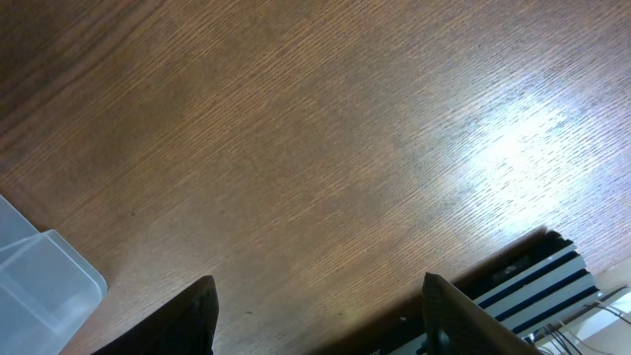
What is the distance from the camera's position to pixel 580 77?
0.762 feet

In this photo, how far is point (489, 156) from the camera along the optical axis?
0.248 metres

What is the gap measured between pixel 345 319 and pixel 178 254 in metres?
0.156

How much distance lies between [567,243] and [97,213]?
1.243 feet

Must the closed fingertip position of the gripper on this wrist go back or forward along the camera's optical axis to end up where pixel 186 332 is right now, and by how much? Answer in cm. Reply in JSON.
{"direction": "back", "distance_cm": 1.9}

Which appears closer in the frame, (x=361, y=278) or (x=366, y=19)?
(x=366, y=19)

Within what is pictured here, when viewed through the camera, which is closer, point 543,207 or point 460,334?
point 460,334

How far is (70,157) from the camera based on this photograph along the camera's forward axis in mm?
248

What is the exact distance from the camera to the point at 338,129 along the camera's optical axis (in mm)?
243

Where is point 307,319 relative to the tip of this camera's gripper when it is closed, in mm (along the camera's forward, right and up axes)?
(191, -5, -93)

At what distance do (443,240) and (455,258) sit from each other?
2.2cm

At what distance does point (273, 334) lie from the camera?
290mm

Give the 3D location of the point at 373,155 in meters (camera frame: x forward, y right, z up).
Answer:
(0.248, 0.047, 0.016)

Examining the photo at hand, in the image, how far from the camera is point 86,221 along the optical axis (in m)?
0.262

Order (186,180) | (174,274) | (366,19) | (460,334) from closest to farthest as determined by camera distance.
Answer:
(460,334), (366,19), (186,180), (174,274)

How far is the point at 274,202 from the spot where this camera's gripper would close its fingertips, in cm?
16.6

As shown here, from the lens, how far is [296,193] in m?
0.256

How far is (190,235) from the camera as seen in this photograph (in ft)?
0.870

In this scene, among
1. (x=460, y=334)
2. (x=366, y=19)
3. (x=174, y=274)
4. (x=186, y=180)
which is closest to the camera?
(x=460, y=334)

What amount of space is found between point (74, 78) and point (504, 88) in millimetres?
317

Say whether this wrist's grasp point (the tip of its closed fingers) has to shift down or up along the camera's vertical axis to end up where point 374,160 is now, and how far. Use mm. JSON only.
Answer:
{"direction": "up", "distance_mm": 47}

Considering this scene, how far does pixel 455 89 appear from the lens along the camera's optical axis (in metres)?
0.235

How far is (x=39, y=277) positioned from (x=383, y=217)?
0.924 ft

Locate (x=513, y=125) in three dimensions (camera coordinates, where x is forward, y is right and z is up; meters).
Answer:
(0.241, 0.152, 0.038)

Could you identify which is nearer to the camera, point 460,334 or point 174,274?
point 460,334

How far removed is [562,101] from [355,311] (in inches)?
9.26

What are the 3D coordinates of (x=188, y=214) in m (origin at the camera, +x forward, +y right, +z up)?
(0.261, -0.101, -0.031)
